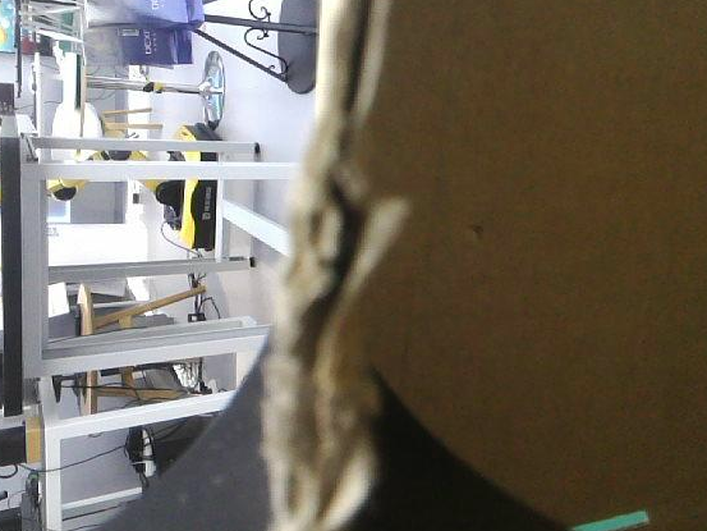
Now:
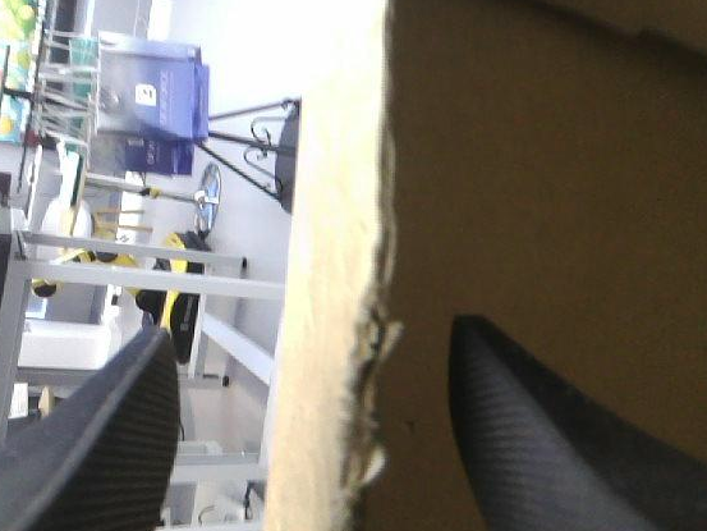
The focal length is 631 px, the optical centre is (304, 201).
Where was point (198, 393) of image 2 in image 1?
[227, 275]
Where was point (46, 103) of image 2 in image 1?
[33, 1]
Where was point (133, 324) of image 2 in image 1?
[156, 219]
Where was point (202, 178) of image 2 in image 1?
[205, 68]
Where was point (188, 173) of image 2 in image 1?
[189, 61]
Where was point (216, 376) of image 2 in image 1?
[242, 258]
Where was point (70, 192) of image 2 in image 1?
[73, 94]
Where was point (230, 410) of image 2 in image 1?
[259, 286]
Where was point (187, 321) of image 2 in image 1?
[208, 210]
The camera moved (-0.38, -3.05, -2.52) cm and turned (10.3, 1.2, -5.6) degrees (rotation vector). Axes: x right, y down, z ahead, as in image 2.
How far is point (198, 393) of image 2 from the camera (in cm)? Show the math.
Match in image 1: (227, 275)
Lens distortion: small
Corrected for the turn = (227, 275) rotated by (-10.3, -1.2, 5.6) degrees = (198, 385)
Shift in y = 385 − 393 = -8 px, too small to triangulate
Depth ≈ 354.4 cm
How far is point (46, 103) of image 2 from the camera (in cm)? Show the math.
Match in image 1: (33, 1)
Lens distortion: small
Corrected for the turn = (33, 1) rotated by (-10.3, -1.2, 5.6) degrees = (44, 94)
Shift in y = 94 − 103 = -9 px, too small to triangulate
Depth ≈ 296.8 cm
